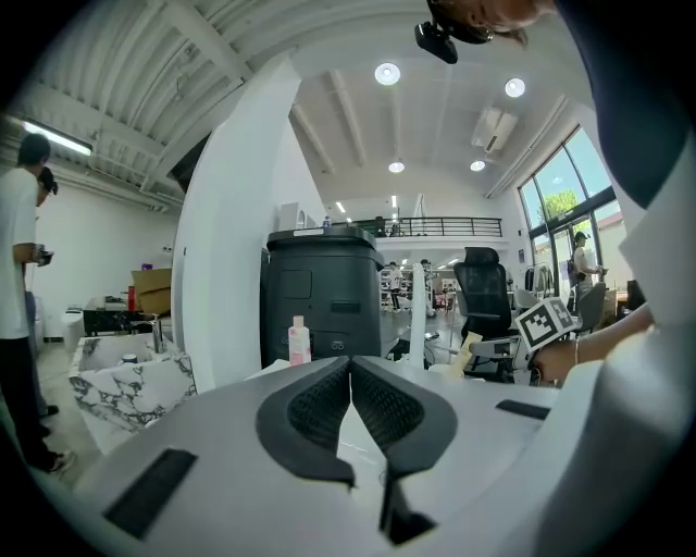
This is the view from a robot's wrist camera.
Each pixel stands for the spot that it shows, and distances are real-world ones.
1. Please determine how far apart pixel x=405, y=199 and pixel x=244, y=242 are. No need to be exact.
6501 millimeters
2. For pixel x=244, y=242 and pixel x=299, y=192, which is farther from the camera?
pixel x=299, y=192
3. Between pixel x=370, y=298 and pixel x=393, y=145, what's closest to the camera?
pixel x=370, y=298
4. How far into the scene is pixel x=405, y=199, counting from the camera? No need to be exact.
5792 millimeters
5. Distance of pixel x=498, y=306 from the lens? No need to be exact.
1022 millimeters
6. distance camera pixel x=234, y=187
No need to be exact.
512 millimeters
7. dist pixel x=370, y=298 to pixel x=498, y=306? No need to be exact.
1149 millimeters
